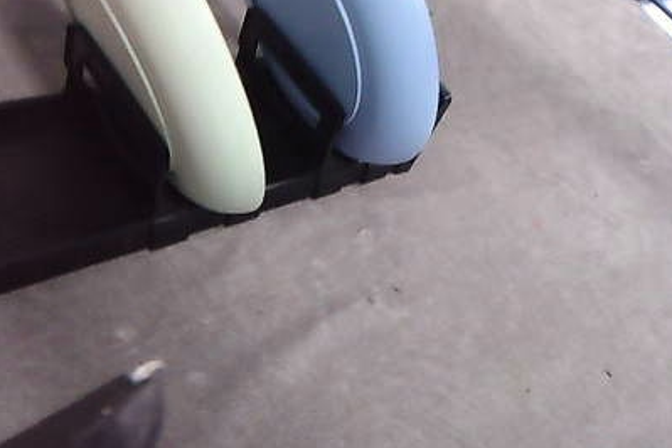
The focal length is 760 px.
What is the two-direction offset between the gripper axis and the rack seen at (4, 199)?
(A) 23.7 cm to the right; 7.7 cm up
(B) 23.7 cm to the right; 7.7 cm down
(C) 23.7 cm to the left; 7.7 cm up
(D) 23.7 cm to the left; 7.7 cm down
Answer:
(D) 23.7 cm to the left; 7.7 cm down
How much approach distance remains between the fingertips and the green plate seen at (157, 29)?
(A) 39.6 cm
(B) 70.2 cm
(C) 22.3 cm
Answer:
(C) 22.3 cm
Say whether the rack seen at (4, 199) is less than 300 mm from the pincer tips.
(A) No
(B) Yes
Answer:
(A) No
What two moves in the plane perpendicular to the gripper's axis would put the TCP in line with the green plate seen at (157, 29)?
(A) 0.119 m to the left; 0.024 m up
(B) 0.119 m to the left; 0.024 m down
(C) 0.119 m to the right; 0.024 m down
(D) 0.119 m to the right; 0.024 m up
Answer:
(A) 0.119 m to the left; 0.024 m up
